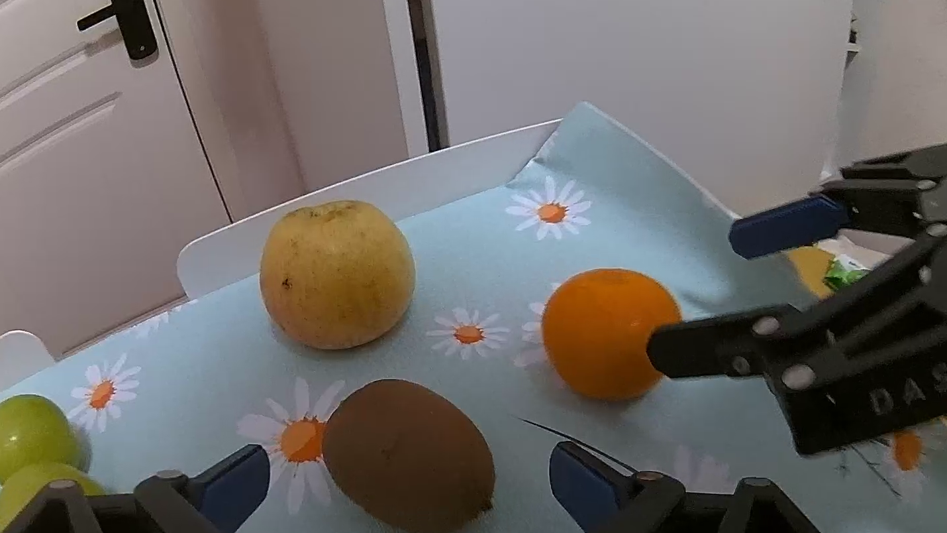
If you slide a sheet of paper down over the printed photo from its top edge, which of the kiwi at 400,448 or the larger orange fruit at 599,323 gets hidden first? The larger orange fruit.
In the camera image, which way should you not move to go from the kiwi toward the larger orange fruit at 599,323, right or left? Left.
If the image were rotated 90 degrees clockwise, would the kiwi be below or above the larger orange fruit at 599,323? Above.
